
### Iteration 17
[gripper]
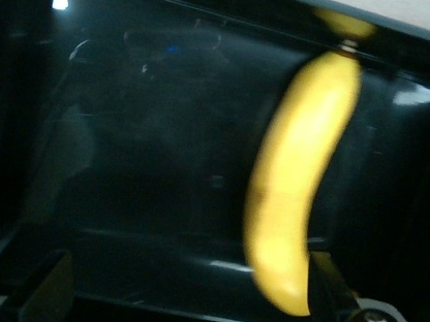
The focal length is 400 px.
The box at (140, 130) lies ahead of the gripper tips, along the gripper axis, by 10.7 cm.
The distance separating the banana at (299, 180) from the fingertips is 10.1 cm.
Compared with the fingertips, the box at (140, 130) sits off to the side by 3.9 cm to the left.

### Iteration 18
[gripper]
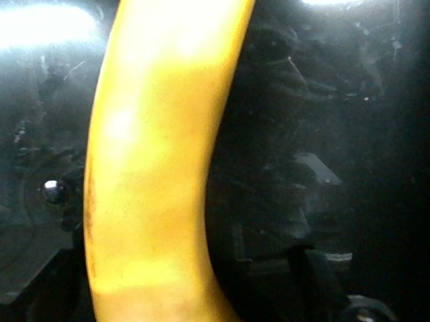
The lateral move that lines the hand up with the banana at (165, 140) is 0.2 cm to the left.

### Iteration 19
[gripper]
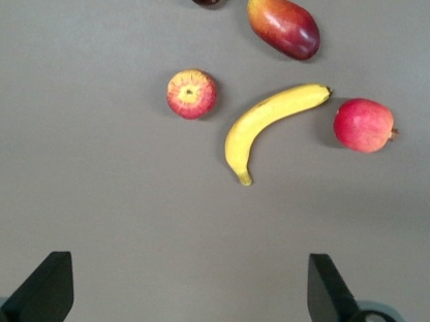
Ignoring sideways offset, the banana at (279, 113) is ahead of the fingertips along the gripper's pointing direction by 41.6 cm.
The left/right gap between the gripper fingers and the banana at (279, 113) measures 10.2 cm to the right.
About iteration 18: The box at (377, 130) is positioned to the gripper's right.
